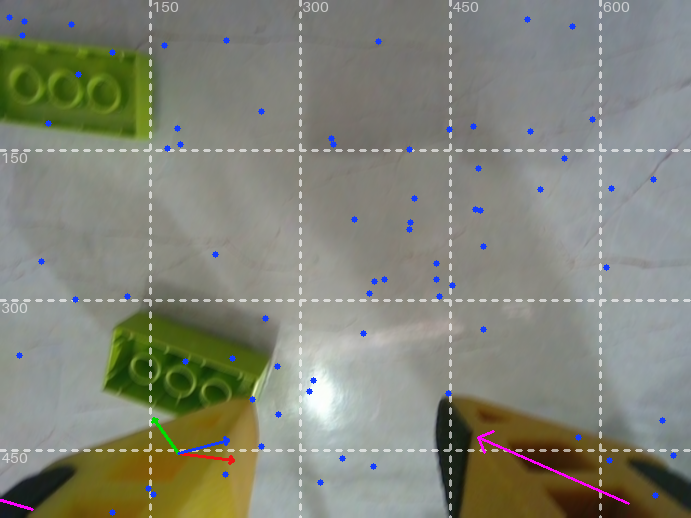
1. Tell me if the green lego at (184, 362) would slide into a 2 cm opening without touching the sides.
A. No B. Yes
A.
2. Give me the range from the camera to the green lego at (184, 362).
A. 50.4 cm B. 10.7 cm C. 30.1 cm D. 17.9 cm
D.
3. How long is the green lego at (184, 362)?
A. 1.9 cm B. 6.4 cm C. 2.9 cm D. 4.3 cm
B.
